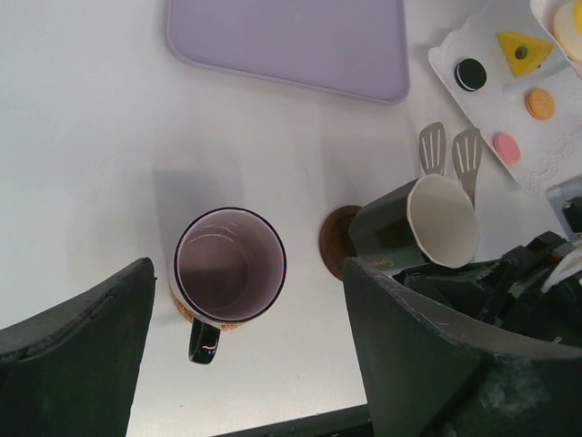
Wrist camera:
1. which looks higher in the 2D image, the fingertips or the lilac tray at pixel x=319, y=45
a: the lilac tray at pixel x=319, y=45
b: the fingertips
a
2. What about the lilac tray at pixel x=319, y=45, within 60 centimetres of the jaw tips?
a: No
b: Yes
b
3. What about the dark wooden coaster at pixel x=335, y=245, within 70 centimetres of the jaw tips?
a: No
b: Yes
b
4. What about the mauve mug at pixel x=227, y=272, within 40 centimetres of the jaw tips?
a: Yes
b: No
a
